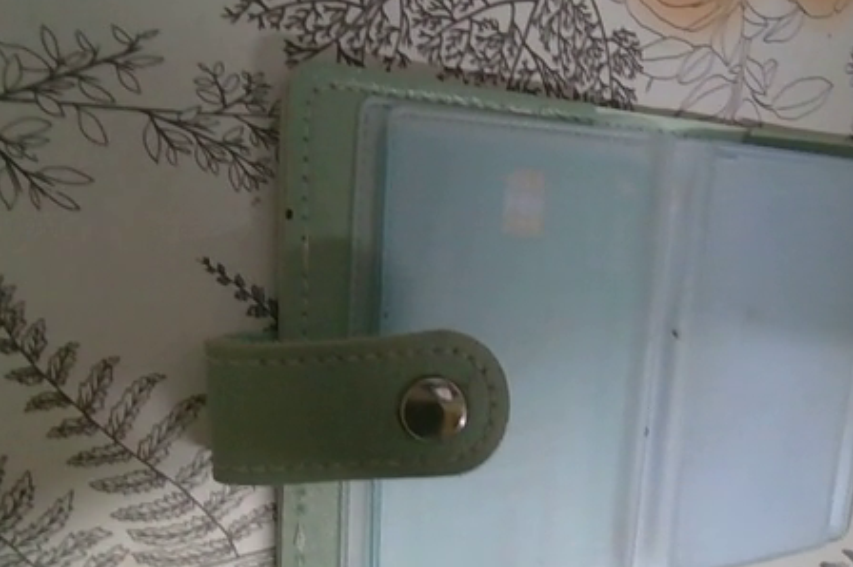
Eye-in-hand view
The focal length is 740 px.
the snap strap max extent: 4 cm.
the snap strap z-depth: 11 cm.
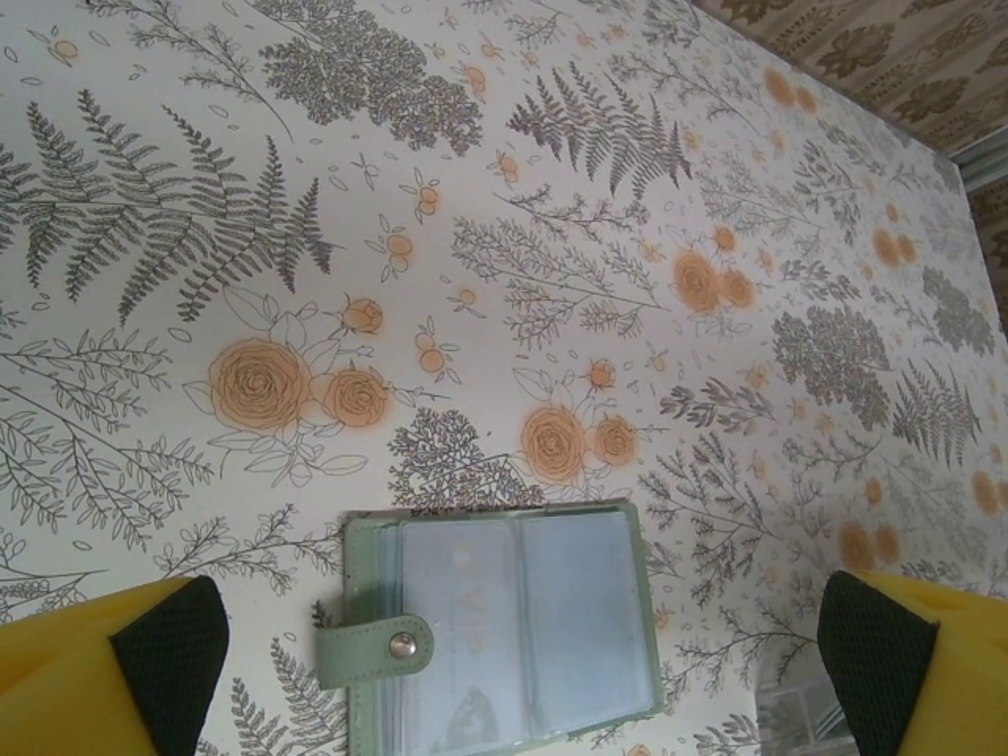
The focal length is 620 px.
the card holder z-depth: 27 cm.
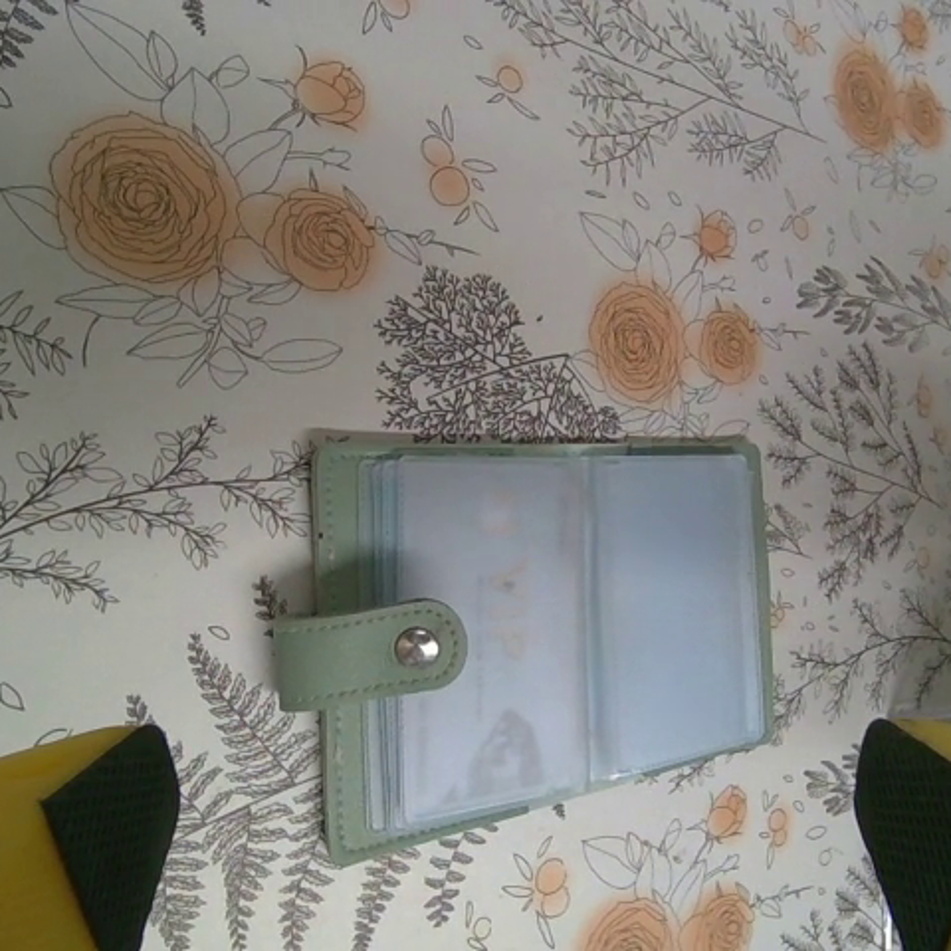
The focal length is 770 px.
the card holder z-depth: 22 cm.
